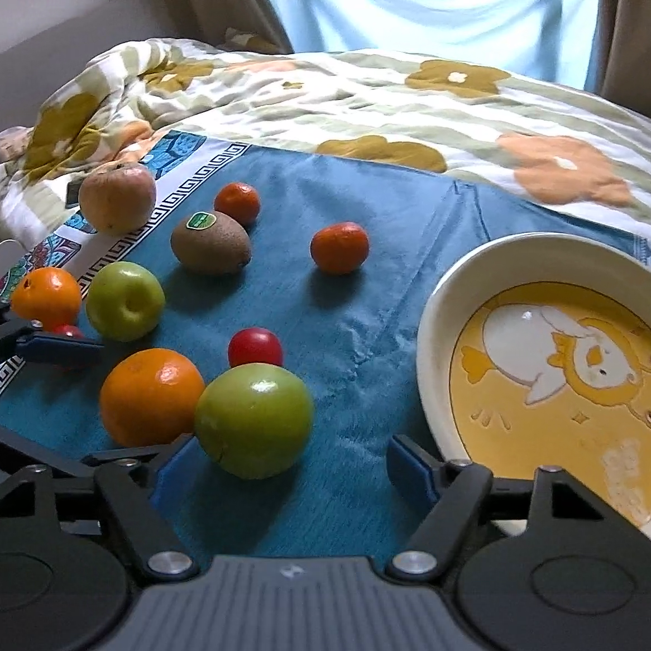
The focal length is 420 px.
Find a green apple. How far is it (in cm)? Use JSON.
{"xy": [254, 427], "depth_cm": 17.5}
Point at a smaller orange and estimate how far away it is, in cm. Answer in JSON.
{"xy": [44, 298], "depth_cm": 26.1}
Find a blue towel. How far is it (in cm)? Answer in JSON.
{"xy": [368, 183], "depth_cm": 33.8}
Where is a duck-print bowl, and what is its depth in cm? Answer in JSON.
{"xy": [441, 312], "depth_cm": 20.6}
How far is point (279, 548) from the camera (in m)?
0.177
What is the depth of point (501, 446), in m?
0.182
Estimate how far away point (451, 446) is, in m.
0.161
